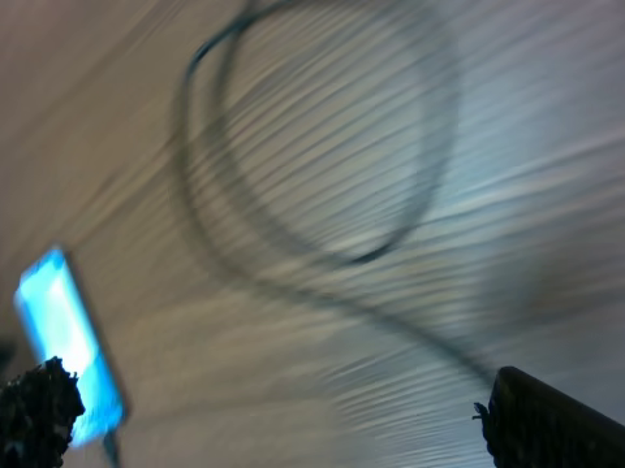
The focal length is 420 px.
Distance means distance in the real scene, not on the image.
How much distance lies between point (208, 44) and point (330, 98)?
103mm

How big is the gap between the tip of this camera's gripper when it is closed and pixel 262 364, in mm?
207

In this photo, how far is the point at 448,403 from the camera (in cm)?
24.5

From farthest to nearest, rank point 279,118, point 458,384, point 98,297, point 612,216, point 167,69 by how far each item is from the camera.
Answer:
point 98,297, point 167,69, point 279,118, point 458,384, point 612,216

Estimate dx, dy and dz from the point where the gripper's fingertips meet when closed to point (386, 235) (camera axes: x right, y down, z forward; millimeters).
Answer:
(49, -33, 158)

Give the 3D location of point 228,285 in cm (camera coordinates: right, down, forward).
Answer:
(-6.0, 3.7, 29.8)

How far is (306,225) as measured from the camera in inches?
10.74

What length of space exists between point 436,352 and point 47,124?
14.70 inches

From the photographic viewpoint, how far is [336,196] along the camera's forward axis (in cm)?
26.4

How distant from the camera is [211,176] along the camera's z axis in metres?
0.299

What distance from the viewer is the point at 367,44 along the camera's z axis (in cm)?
25.1

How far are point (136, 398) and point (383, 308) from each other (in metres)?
0.225

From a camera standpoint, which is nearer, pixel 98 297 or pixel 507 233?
pixel 507 233

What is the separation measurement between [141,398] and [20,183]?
0.771 ft

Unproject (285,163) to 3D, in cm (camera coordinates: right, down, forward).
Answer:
(-1.8, -4.6, 27.6)

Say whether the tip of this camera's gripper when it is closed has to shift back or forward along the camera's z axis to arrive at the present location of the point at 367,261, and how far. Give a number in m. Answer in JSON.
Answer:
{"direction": "forward", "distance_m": 0.163}

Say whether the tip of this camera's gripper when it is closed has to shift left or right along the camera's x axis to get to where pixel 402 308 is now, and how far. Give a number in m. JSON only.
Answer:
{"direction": "right", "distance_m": 0.059}

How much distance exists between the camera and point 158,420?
1.092 feet

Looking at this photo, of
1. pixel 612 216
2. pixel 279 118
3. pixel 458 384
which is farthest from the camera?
pixel 279 118

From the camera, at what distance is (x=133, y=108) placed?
0.325 meters

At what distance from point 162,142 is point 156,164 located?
17 millimetres

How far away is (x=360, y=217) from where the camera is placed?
25.9 cm

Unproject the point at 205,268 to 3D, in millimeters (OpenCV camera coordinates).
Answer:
(-79, 25, 306)

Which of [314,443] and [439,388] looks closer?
[439,388]

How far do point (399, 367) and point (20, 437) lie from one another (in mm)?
214

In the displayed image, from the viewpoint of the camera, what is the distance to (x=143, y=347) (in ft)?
1.095
